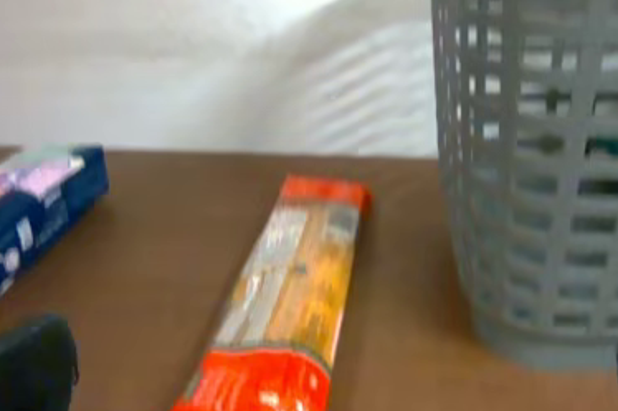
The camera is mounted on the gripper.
**Question:** From the tips of the fingers, how far is it to the orange packet?
a: 137 millimetres
b: 212 millimetres
**Answer:** b

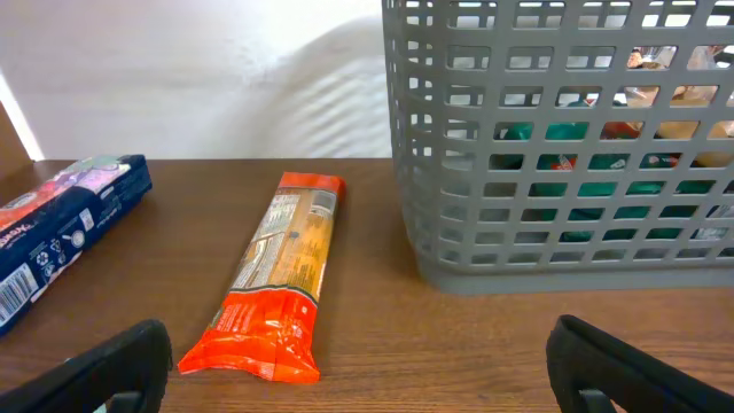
**Question:** From the tips of the fingers, how far is it to the orange packet?
a: 90 millimetres
b: 42 millimetres
c: 420 millimetres
d: 195 millimetres
**Answer:** d

